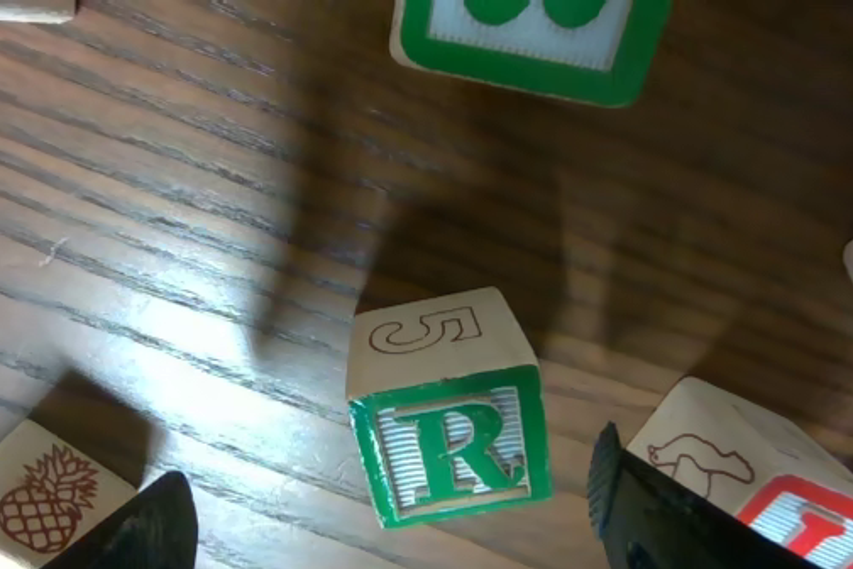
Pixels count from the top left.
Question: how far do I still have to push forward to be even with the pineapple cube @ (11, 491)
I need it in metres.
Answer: 0.007m.

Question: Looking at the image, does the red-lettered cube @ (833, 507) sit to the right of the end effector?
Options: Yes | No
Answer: Yes

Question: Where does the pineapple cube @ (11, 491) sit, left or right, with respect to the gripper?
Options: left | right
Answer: left

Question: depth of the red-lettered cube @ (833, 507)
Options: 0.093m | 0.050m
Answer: 0.093m

